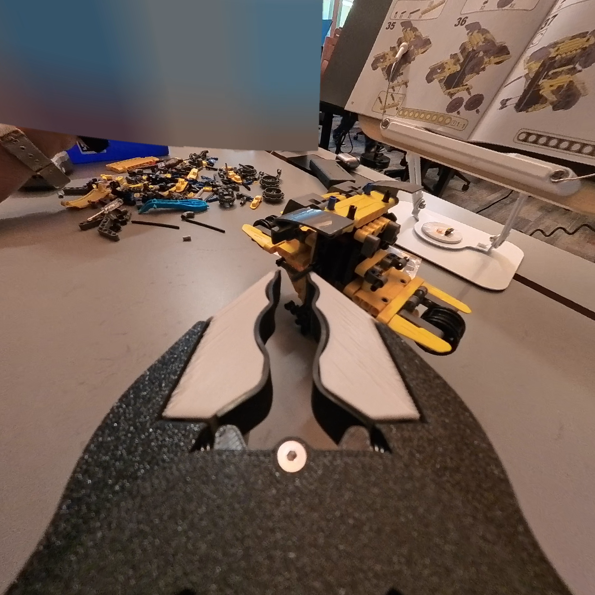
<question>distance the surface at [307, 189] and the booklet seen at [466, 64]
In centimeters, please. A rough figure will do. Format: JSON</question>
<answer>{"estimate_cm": 29}</answer>
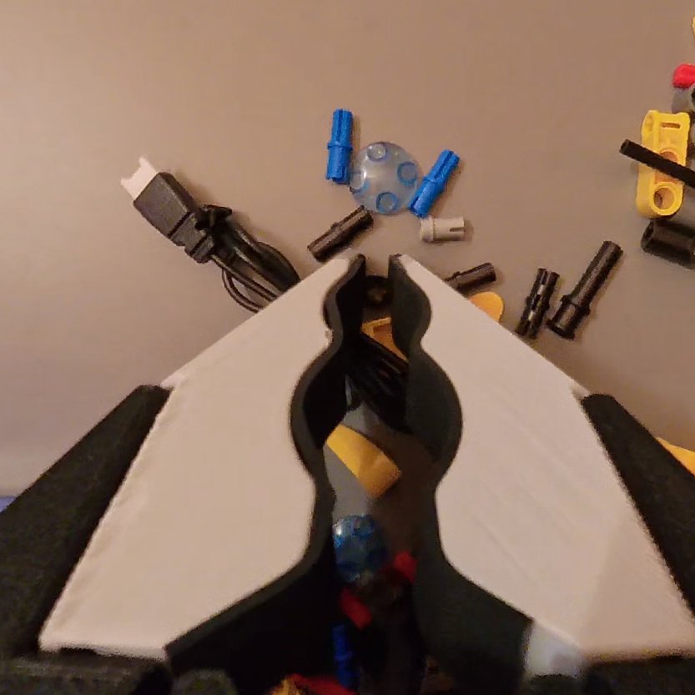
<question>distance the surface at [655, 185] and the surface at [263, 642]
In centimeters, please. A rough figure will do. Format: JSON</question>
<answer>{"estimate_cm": 13}</answer>
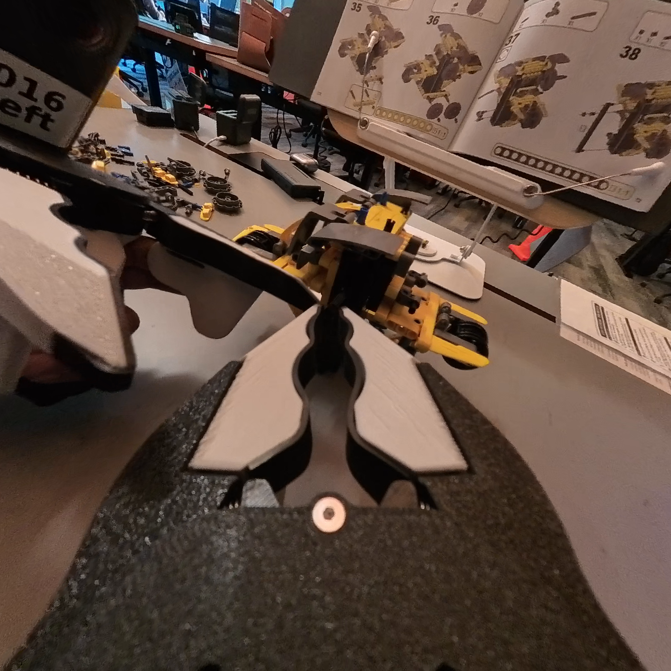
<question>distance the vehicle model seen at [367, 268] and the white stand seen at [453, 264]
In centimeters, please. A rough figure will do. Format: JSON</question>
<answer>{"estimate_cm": 33}</answer>
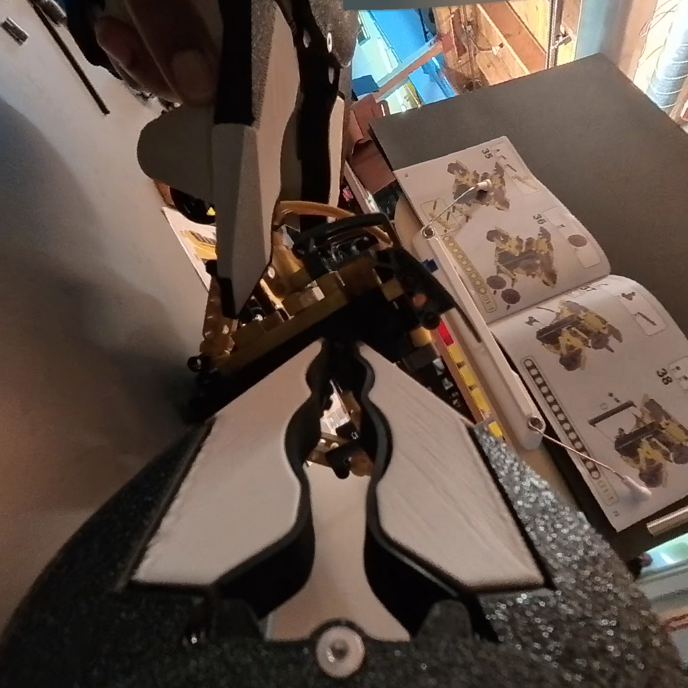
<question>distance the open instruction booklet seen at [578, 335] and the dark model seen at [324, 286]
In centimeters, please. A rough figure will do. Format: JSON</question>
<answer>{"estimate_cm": 26}</answer>
